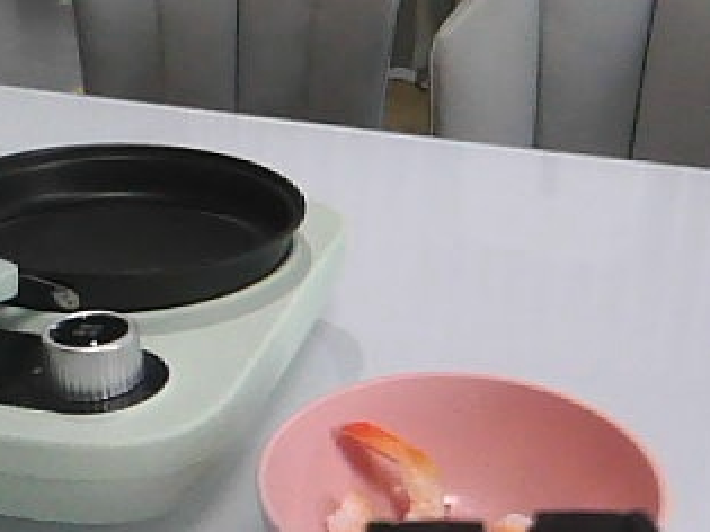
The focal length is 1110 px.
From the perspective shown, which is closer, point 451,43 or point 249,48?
point 451,43

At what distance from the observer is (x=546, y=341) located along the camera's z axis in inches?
22.67

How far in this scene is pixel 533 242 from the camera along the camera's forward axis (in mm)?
705

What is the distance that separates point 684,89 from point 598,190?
0.533m

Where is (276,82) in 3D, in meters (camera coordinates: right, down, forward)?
(-0.125, -0.296, 1.828)

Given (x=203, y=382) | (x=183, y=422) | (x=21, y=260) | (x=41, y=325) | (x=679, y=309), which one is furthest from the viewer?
(x=679, y=309)

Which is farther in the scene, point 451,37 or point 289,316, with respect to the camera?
point 451,37

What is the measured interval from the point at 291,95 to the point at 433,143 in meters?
0.958

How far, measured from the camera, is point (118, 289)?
44.8cm

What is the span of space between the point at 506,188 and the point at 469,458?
424 mm

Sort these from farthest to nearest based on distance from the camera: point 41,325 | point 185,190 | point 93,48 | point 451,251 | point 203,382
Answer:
1. point 93,48
2. point 451,251
3. point 185,190
4. point 41,325
5. point 203,382

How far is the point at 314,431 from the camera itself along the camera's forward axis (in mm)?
387

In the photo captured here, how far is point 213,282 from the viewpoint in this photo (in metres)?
0.461

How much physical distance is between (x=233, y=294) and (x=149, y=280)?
3.6 cm

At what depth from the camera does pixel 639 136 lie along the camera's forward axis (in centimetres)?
131.7

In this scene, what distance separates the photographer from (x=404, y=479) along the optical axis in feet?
1.298

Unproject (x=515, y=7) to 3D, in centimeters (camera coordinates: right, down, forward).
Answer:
(18.6, -30.0, 128.7)

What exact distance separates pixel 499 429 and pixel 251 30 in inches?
58.63

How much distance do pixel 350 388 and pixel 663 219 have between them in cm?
42.3

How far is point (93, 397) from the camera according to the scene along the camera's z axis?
0.389 meters

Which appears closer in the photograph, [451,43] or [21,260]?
[21,260]

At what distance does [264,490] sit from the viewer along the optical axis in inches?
13.52

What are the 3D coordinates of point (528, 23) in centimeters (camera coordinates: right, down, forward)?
(20.3, -28.4, 129.4)
